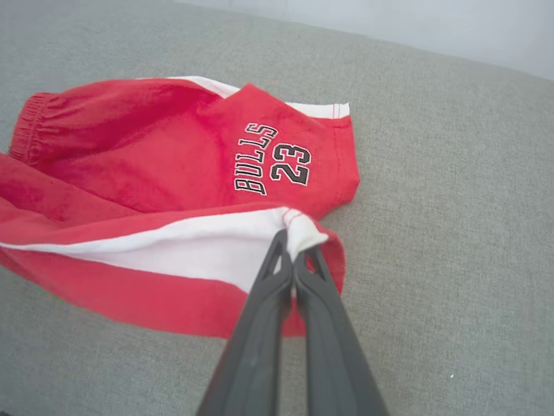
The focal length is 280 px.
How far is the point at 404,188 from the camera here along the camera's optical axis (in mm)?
240

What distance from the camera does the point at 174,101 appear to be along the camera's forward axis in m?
0.270

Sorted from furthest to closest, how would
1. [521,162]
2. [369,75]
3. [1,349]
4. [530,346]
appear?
1. [369,75]
2. [521,162]
3. [1,349]
4. [530,346]

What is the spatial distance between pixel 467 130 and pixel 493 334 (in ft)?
0.642

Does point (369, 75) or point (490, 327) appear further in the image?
point (369, 75)

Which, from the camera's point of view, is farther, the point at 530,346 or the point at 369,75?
the point at 369,75

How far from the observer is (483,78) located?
0.319m

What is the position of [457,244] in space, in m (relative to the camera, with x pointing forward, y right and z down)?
(0.216, 0.148, 0.029)

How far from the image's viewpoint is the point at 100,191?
248mm

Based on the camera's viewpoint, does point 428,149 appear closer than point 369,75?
Yes

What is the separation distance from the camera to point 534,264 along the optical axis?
20.6 cm

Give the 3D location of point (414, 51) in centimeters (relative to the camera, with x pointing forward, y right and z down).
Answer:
(34.6, 17.0, -19.4)

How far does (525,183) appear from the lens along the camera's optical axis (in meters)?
0.242

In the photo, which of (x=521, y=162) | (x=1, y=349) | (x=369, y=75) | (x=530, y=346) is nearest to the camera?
(x=530, y=346)

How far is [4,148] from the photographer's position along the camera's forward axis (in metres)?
0.284

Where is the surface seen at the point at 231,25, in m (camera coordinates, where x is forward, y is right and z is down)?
(0.372, -0.056, -0.227)

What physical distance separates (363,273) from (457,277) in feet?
0.246

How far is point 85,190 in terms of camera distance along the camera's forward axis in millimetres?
250

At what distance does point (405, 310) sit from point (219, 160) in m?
0.194

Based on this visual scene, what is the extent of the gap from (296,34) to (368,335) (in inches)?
13.88

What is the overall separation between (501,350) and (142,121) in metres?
0.348

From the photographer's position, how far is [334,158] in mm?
243

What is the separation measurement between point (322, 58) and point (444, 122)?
153 millimetres
